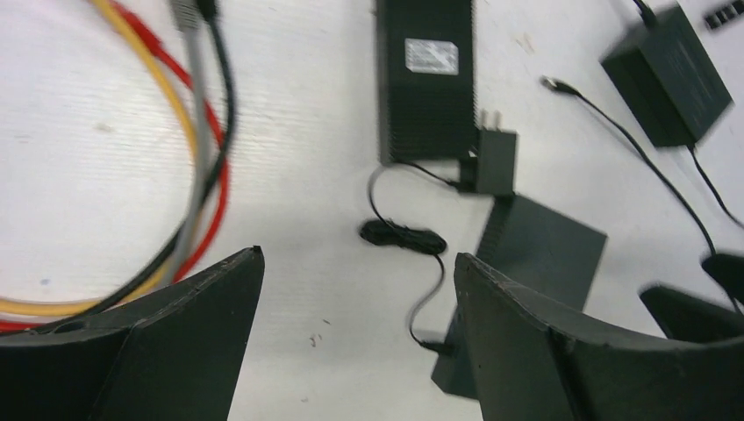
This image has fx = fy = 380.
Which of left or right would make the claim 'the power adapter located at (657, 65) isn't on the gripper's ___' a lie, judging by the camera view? right
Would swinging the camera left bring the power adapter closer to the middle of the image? no
